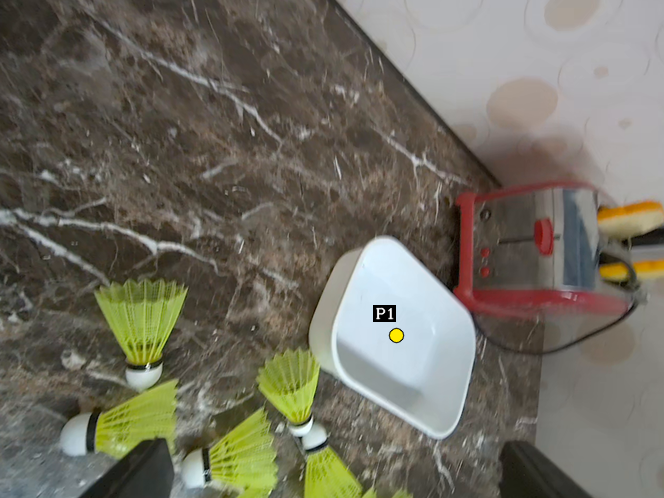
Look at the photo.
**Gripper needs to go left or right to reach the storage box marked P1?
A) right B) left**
A

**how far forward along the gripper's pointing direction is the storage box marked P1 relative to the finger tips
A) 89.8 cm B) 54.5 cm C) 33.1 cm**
C

